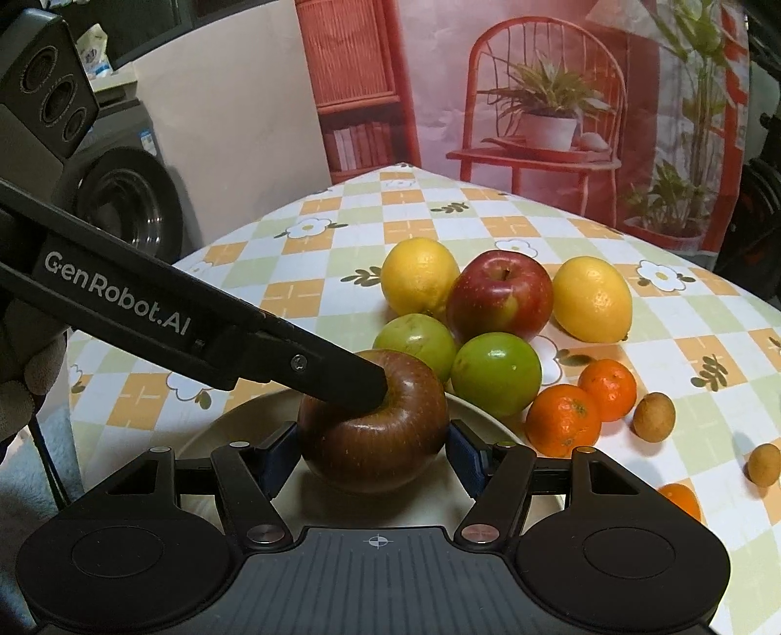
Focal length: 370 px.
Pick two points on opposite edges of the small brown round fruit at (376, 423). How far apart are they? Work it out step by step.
True span ≈ 5.6 cm
Opposite edges: (315, 473), (436, 376)
Span in the image = √((436 - 315)² + (473 - 376)²) = 155 px
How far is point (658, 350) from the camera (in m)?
0.21
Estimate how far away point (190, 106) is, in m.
0.90
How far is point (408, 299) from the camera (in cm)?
23.5
